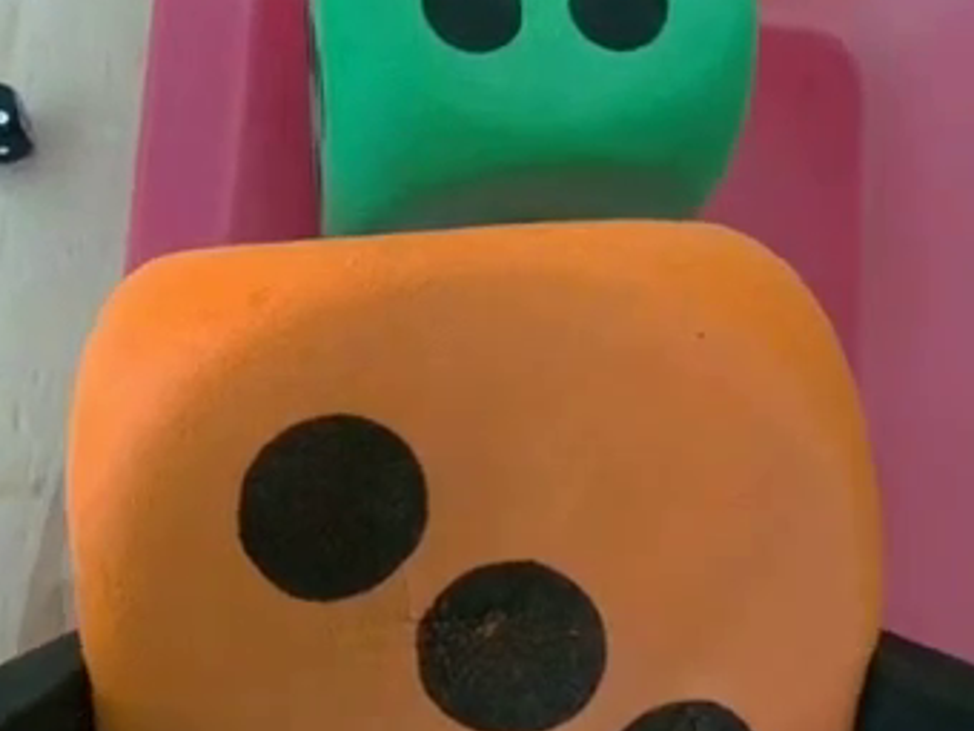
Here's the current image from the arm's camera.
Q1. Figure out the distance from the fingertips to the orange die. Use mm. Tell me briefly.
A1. approx 26 millimetres

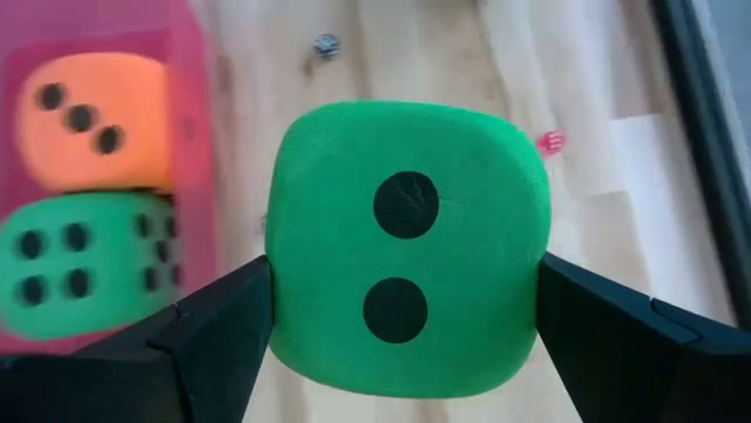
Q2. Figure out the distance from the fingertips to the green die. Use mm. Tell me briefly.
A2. approx 15 millimetres

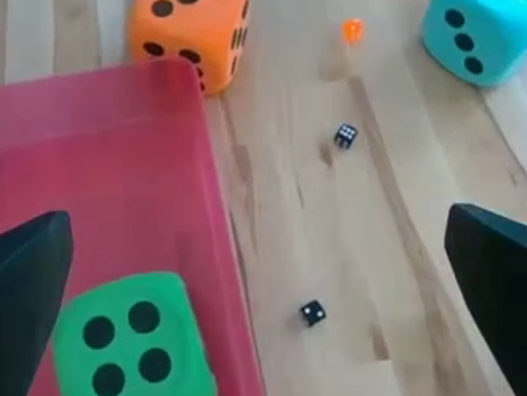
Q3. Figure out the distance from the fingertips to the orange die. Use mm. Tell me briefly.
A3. approx 300 millimetres

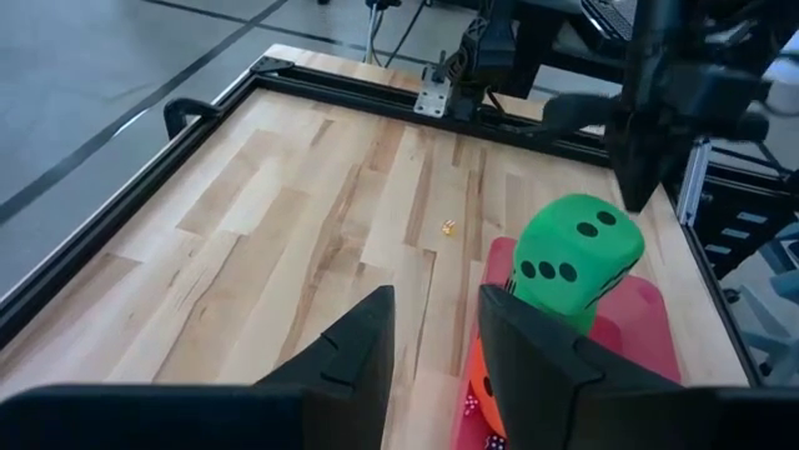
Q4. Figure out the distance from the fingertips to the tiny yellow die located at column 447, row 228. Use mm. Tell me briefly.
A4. approx 431 millimetres

